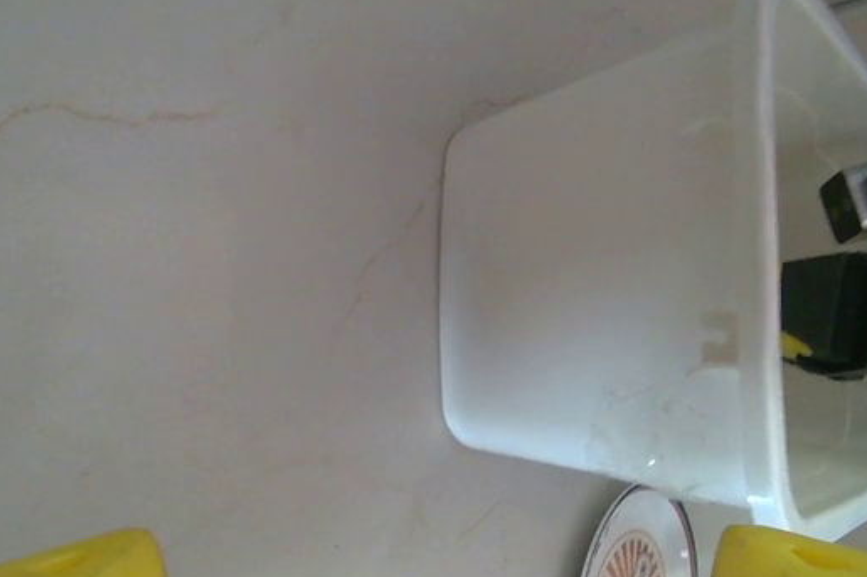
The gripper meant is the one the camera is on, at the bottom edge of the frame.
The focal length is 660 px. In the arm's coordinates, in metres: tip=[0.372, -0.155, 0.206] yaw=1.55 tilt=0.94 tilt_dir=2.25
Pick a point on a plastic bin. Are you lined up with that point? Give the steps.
Plastic bin: pixel (625, 211)
Spot straight below the gripper: (41, 463)
Gap right in the image: about 0.177 m
Gap up in the image: about 0.095 m
Image right, in the arm's axes = (cos(yaw), sin(yaw)) = (cos(1.55), sin(1.55)) = (0.021, 1.000)
Image up, in the arm's axes = (-sin(yaw), cos(yaw)) = (-1.000, 0.021)
Move = gap right * image right + gap up * image up = 0.177 * (0.021, 1.000) + 0.095 * (-1.000, 0.021) = (-0.091, 0.179) m
Target = tip + move = (0.372, -0.155) + (-0.091, 0.179) = (0.281, 0.024) m
Length of the move = sqrt((-0.091)^2 + 0.179^2) = 0.201 m
Lined up (within 0.02 m)? 0.201 >= 0.02, so no
